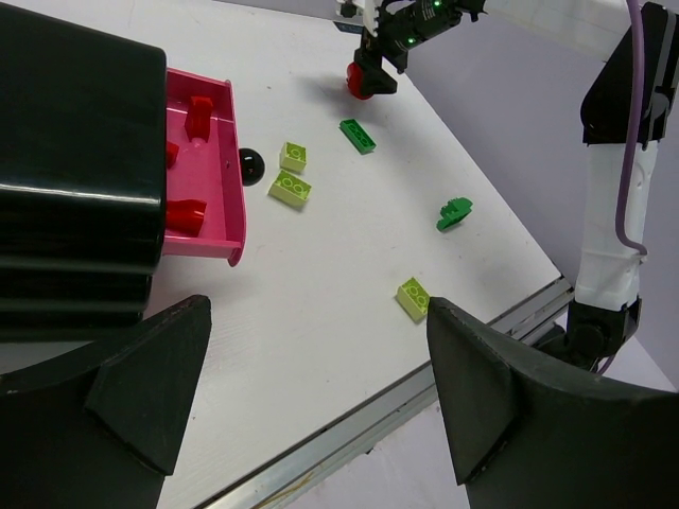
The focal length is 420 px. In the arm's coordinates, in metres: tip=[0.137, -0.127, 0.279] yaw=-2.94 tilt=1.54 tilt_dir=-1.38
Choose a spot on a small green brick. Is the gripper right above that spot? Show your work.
Small green brick: pixel (291, 190)
Where the gripper would land: (172, 456)
Offset right in the image ≈ 0.069 m
Offset up in the image ≈ 0.322 m
Image right, in the arm's axes = (cos(yaw), sin(yaw)) = (cos(-2.94), sin(-2.94)) = (-0.980, -0.200)
Image up, in the arm's axes = (-sin(yaw), cos(yaw)) = (0.200, -0.980)
Move = offset right · image right + offset up · image up = 0.069 · (-0.980, -0.200) + 0.322 · (0.200, -0.980) = (-0.003, -0.329) m
New position = tip + move = (0.137, -0.127) + (-0.003, -0.329) = (0.134, -0.456) m
Distance to move = √((-0.003)² + (-0.329)²) = 0.329 m
Lined up (within 0.02 m)? 0.329 ≥ 0.02, so no
